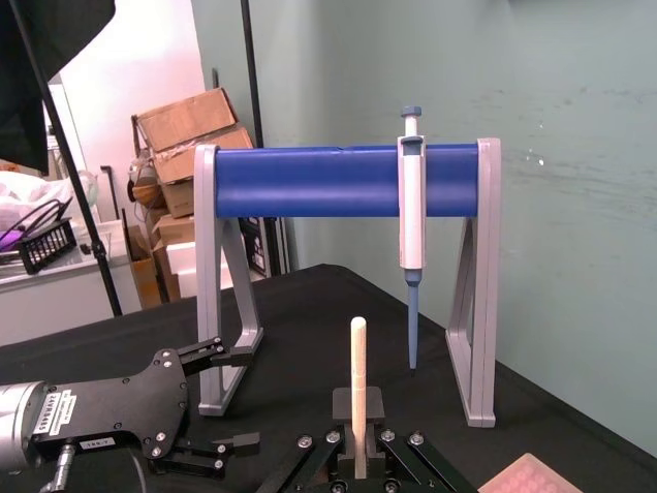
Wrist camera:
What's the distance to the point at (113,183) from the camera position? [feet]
7.7 feet
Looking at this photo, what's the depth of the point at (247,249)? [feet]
6.1 feet
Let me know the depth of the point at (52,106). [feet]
3.1 feet
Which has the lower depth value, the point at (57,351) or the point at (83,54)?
the point at (57,351)
